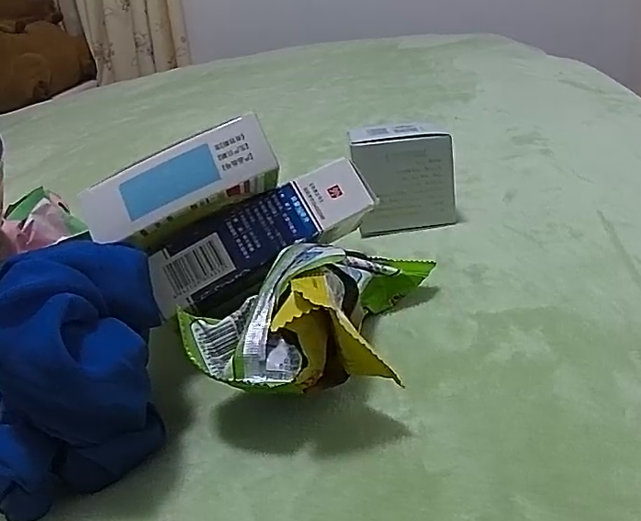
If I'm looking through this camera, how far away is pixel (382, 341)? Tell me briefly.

Depth: 25.0cm.

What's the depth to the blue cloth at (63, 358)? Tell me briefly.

Somewhere near 16.3cm.

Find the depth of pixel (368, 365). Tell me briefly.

Somewhere near 18.8cm.

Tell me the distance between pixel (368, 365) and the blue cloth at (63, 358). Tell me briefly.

Straight line: 10.1cm.

